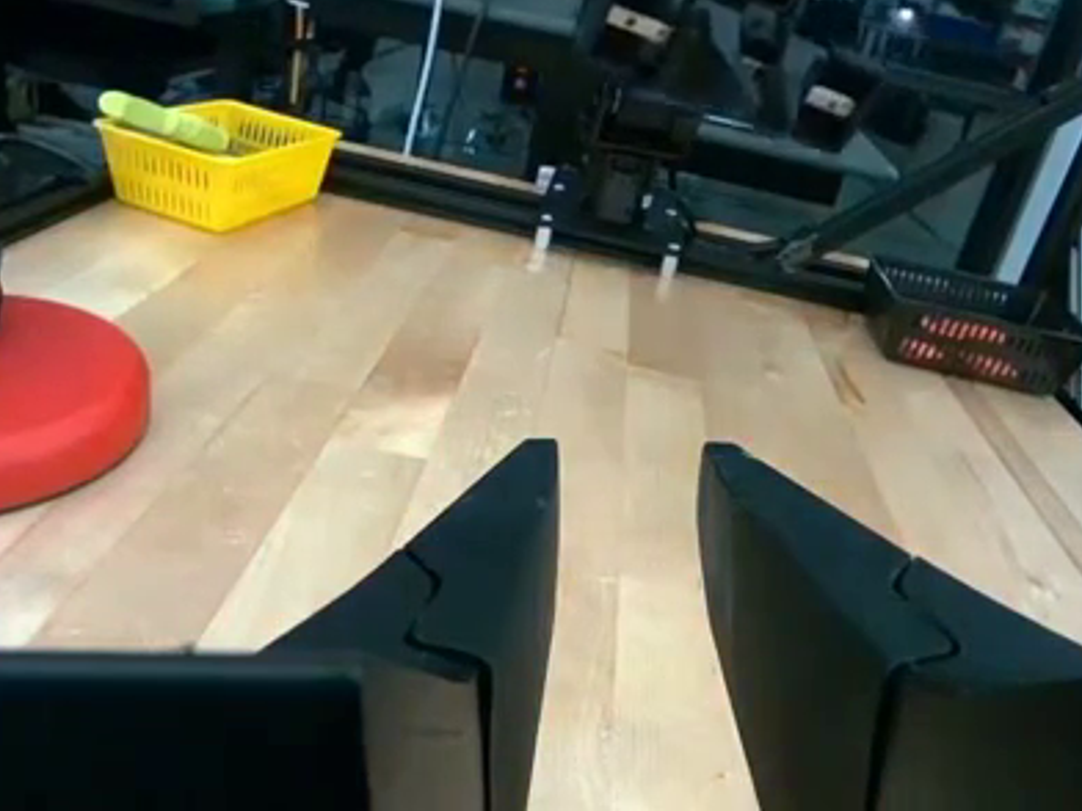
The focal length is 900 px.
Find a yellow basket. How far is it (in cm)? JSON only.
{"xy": [216, 191], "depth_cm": 60.6}
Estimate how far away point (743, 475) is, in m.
0.094
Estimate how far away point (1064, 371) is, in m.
0.645
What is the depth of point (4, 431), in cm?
33.3
